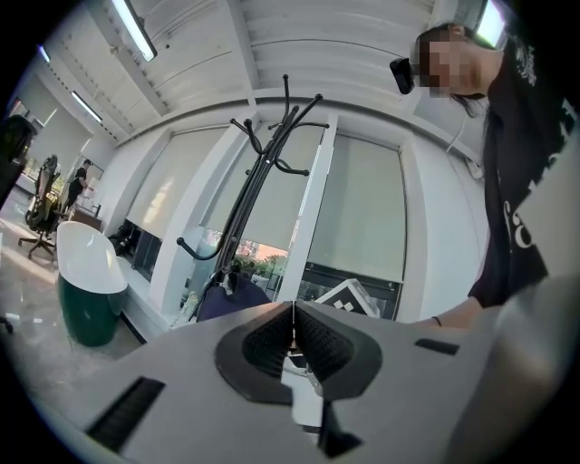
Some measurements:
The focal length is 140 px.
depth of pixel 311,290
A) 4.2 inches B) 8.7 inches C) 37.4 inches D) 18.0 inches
C

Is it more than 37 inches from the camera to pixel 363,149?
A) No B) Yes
B

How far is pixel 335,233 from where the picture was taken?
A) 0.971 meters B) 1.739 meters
A

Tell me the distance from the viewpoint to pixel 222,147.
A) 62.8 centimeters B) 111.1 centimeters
B

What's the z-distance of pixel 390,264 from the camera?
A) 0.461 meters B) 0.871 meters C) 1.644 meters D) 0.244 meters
B

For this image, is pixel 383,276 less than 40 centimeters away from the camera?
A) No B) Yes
A

